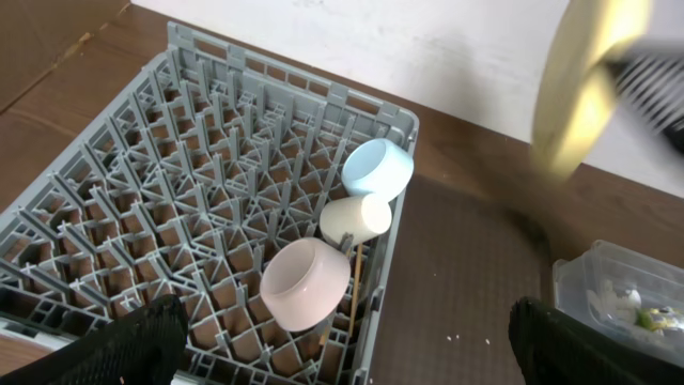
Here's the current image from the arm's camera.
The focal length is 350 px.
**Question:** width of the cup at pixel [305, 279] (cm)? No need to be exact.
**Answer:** Maybe 11 cm.

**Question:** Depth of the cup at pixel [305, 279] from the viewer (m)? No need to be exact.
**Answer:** The cup at pixel [305, 279] sits about 0.40 m away.

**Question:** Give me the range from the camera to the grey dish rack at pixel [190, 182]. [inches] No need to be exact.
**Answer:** Estimated at 22 in.

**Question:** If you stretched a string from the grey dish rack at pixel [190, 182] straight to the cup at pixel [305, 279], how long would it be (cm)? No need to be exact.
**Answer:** The distance is about 28 cm.

